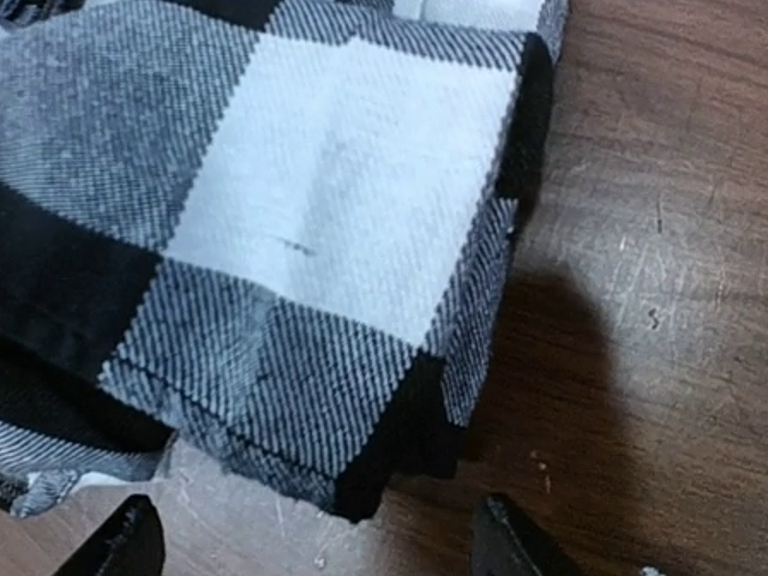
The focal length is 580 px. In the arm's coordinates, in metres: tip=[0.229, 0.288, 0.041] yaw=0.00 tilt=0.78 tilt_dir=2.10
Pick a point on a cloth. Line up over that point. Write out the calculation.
Cloth: at (189, 187)
Where the gripper would land: (381, 492)
Error right in the picture ~ -0.001 m
Error up in the picture ~ 0.054 m
Picture right, in the arm's axes = (cos(yaw), sin(yaw)) = (cos(0.00), sin(0.00)) = (1.000, 0.000)
Picture up, in the arm's axes = (-sin(yaw), cos(yaw)) = (0.000, 1.000)
Move = error right * picture right + error up * picture up = -0.001 * (1.000, 0.000) + 0.054 * (0.000, 1.000) = (-0.001, 0.054) m
New position = tip + move = (0.229, 0.288) + (-0.001, 0.054) = (0.228, 0.342) m
Length of the move = sqrt((-0.001)**2 + 0.054**2) = 0.054 m
Lined up to begin with (within 0.02 m)? 0.054 >= 0.02, so no
